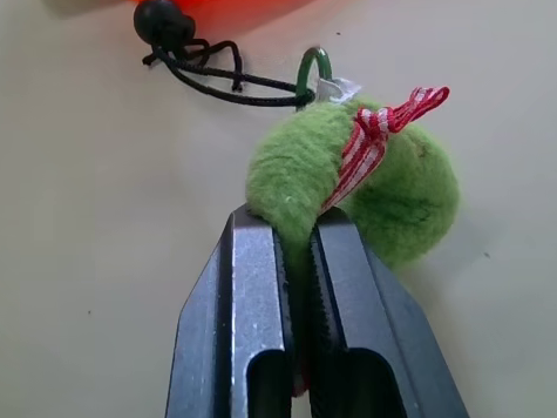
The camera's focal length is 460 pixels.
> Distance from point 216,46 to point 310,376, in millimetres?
130
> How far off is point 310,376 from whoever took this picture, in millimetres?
74
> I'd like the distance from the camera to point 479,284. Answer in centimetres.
12.3
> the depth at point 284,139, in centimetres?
8.8
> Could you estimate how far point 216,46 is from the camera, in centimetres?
16.7
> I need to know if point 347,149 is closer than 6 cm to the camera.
No
